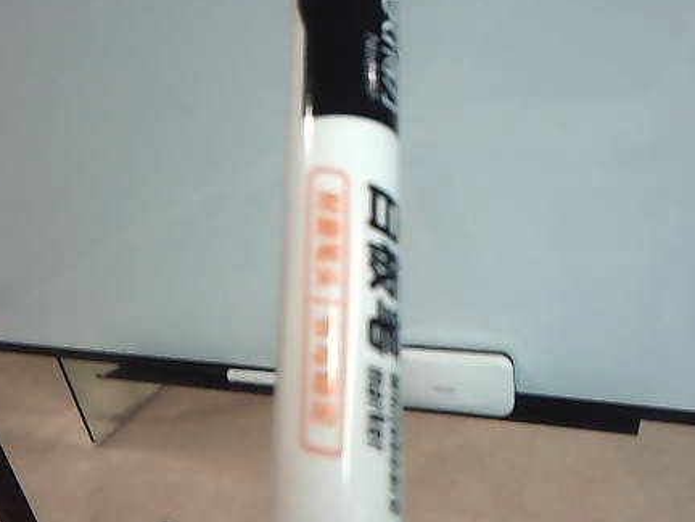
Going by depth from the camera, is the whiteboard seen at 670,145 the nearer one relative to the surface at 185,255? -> Yes.
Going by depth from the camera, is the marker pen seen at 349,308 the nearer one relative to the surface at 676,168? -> Yes.
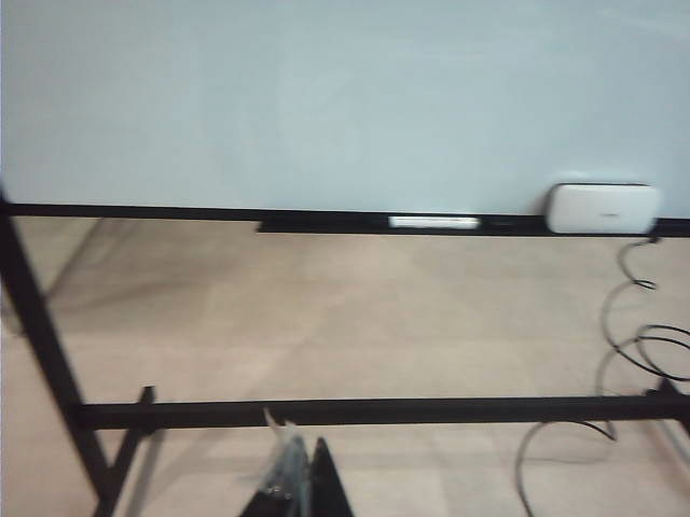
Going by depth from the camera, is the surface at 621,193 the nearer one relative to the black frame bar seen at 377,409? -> Yes.
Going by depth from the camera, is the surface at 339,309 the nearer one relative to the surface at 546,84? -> No.
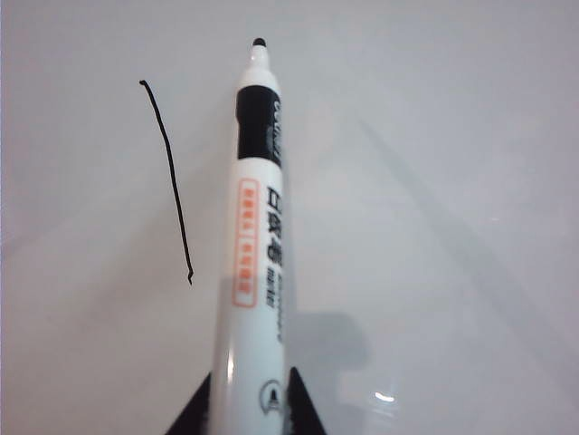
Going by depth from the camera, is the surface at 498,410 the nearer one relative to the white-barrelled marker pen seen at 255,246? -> No.
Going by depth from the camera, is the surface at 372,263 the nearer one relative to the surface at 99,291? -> Yes.
